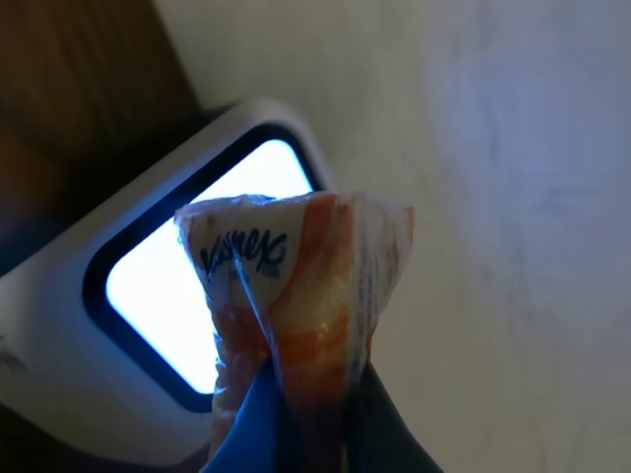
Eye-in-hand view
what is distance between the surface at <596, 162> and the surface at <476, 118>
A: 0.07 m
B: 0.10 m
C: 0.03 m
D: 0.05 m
D
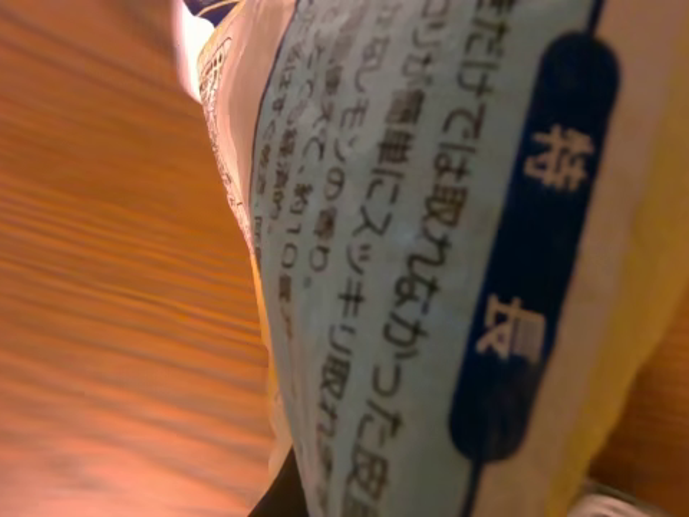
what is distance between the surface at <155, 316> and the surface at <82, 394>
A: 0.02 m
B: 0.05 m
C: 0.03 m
B
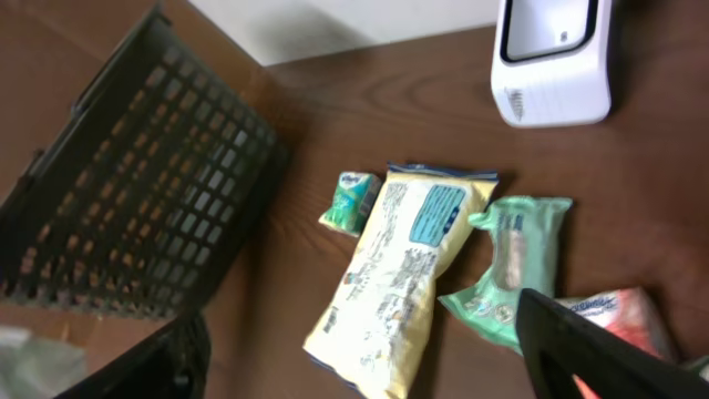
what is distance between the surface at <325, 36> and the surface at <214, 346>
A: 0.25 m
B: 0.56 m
B
